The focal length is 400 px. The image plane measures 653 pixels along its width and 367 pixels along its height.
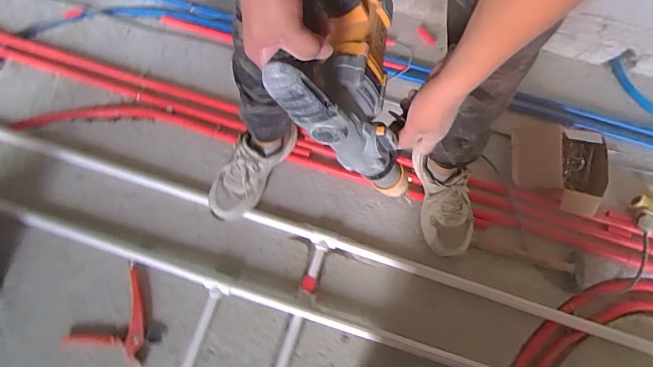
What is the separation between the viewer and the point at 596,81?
1.207 metres

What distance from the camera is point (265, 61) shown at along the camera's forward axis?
0.410 meters

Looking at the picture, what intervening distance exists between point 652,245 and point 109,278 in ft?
4.153

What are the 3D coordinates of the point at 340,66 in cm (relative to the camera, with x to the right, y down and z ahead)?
(1.6, -13.9, 47.6)

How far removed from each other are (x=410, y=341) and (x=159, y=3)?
47.75 inches

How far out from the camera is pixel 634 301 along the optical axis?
921 mm

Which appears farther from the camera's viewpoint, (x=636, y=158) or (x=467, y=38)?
(x=636, y=158)

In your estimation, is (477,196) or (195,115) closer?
(477,196)

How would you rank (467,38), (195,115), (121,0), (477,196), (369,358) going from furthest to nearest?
(121,0)
(195,115)
(477,196)
(369,358)
(467,38)

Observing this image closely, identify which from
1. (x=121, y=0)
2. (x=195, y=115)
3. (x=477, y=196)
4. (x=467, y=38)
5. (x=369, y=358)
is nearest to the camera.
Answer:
(x=467, y=38)

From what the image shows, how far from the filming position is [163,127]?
1.059 metres

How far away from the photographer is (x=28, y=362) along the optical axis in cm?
75.8

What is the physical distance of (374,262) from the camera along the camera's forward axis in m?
0.925

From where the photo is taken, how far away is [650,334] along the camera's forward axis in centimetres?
89.3

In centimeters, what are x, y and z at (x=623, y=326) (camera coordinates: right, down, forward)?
(66.0, 31.9, 89.6)

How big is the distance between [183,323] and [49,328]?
26.2 centimetres

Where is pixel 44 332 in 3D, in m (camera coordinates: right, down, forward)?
(-0.572, 0.304, 0.792)

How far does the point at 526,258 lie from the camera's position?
36.59 inches

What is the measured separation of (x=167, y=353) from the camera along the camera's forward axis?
0.822 meters

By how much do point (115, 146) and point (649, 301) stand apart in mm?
1335

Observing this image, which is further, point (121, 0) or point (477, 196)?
point (121, 0)

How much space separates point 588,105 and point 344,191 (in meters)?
0.797

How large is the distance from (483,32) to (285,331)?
0.701 meters
